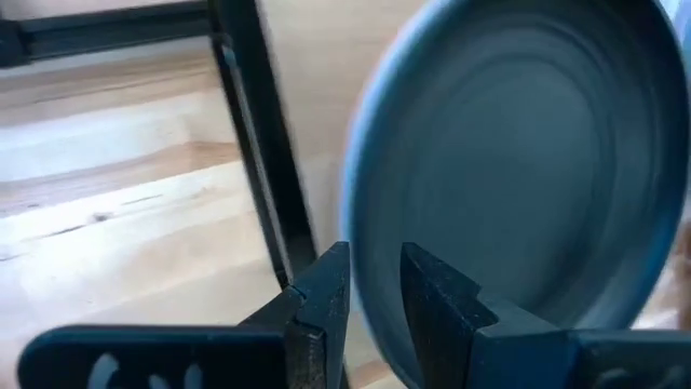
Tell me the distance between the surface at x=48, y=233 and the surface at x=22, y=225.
1.6cm or so.

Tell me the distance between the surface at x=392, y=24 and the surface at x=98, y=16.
19.7cm or so.

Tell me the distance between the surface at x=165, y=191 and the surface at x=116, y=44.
10.7cm or so.

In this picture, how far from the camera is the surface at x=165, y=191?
About 27.1cm from the camera.

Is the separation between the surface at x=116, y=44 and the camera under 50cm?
yes

